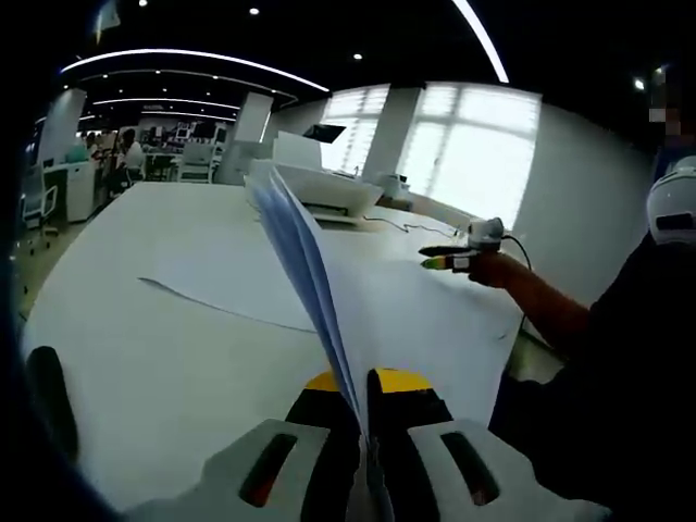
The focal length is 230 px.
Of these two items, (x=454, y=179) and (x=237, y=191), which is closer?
(x=237, y=191)

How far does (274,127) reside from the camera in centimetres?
553.5

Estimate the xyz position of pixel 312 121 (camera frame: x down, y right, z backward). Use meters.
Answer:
(-3.151, -1.150, -4.397)

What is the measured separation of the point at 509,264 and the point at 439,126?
9.401 feet

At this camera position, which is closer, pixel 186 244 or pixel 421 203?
pixel 186 244

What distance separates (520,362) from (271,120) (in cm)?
773.5

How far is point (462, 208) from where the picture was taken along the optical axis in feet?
8.077

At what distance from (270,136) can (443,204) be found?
5.162 meters

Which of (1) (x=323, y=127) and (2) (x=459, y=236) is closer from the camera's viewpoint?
(2) (x=459, y=236)

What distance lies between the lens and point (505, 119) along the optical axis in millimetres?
1929

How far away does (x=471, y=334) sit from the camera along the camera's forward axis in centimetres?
30.4

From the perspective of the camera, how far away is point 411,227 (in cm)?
111.0

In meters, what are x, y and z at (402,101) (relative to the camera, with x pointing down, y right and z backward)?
(-2.408, 0.596, -2.825)

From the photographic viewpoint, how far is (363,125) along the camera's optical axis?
11.258 ft

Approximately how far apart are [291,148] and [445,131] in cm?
249.5

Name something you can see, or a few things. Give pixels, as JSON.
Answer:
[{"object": "white table", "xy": [152, 370]}]

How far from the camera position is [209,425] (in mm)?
93

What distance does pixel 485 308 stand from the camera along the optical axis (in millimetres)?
411
